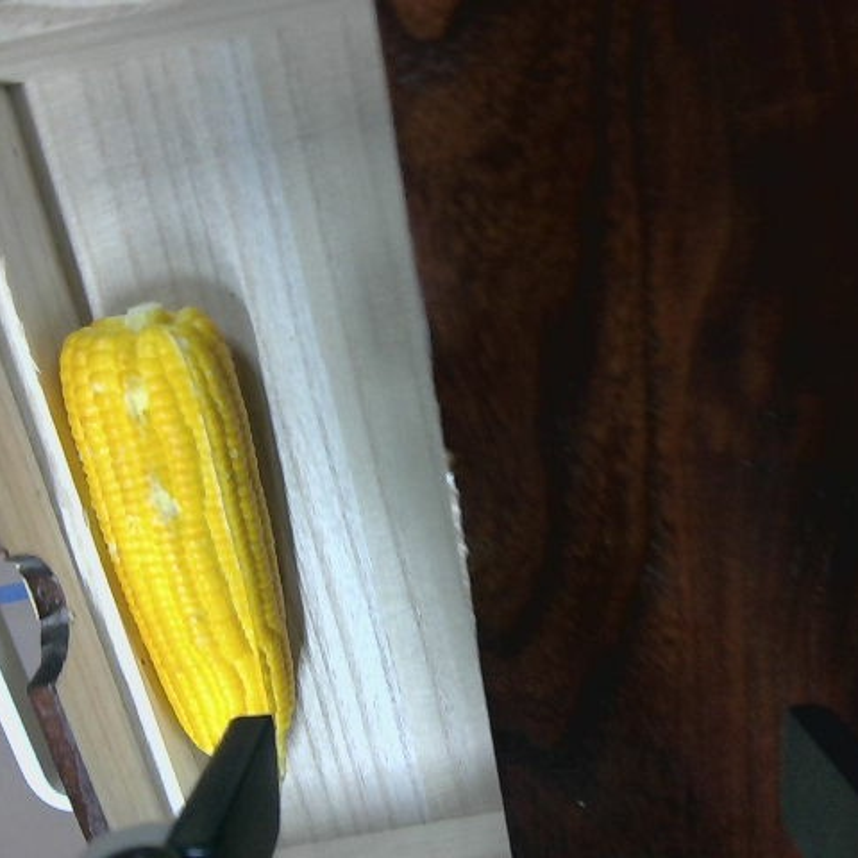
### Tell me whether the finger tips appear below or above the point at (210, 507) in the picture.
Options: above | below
below

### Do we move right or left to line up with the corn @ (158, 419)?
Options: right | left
left

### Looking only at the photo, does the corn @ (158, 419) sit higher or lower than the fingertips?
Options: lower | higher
higher

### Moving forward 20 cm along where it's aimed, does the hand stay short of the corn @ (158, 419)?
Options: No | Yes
No

